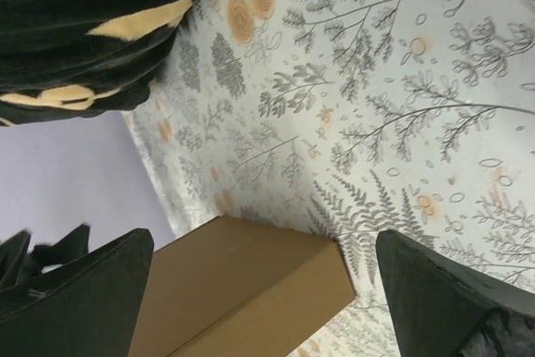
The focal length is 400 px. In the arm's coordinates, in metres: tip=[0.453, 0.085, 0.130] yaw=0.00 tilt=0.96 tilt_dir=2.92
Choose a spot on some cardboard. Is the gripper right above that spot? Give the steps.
Cardboard: pixel (249, 284)
Going straight down, the gripper lands at: (463, 129)
Offset right in the image ≈ -0.092 m
Offset up in the image ≈ -0.166 m
Image right, in the arm's axes = (cos(yaw), sin(yaw)) = (cos(0.00), sin(0.00)) = (1.000, 0.000)
Image up, in the arm's axes = (-sin(yaw), cos(yaw)) = (0.000, 1.000)
Move = offset right * image right + offset up * image up = -0.092 * (1.000, 0.000) + (-0.166) * (0.000, 1.000) = (-0.092, -0.166) m
Goal = tip + move = (0.453, 0.085) + (-0.092, -0.166) = (0.361, -0.081) m
Distance to move = sqrt((-0.092)^2 + (-0.166)^2) = 0.190 m
Lined up (within 0.02 m)? 0.190 >= 0.02, so no
